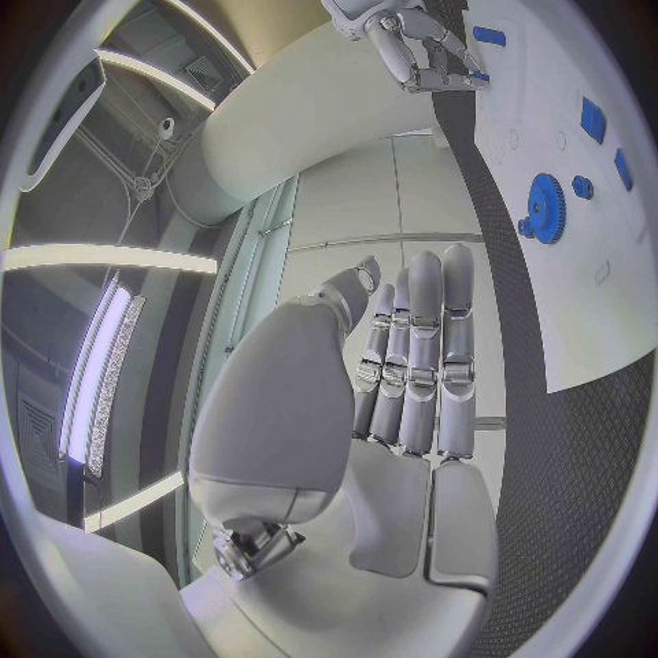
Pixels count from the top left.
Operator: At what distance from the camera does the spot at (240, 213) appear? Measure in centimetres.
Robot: 169.5
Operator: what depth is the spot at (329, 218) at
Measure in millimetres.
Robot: 1372
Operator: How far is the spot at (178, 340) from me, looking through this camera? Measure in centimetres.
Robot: 139.9
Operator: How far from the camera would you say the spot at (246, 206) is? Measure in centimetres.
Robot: 175.4
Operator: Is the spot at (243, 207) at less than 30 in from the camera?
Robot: No
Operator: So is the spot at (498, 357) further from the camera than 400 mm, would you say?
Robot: Yes
